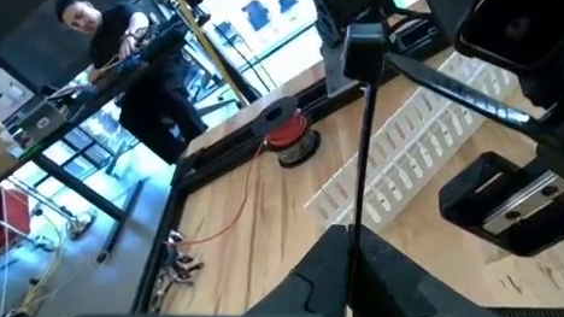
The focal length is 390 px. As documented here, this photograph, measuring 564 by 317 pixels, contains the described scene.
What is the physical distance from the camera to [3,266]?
3568 mm

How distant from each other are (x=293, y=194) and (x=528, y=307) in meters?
0.28

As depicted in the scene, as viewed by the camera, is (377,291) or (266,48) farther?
(266,48)

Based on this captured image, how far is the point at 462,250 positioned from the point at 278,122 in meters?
0.26

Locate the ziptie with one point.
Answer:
(365, 134)

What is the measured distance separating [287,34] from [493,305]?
319.4cm

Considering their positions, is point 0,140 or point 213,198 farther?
point 0,140

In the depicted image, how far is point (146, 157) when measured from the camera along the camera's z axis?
3634mm

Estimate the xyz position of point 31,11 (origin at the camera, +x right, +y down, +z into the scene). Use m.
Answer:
(-1.816, -1.068, 3.020)

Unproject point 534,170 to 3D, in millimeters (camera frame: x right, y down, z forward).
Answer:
(111, 5, 162)

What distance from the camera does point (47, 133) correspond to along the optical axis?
213.6cm

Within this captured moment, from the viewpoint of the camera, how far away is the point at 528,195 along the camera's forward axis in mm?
159

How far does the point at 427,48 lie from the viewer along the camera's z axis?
0.47 metres

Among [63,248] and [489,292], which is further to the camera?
[63,248]

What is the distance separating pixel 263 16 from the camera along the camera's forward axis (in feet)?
10.36

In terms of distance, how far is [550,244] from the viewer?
0.570ft

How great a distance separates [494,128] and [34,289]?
11.558 feet

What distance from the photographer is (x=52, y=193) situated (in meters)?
3.68
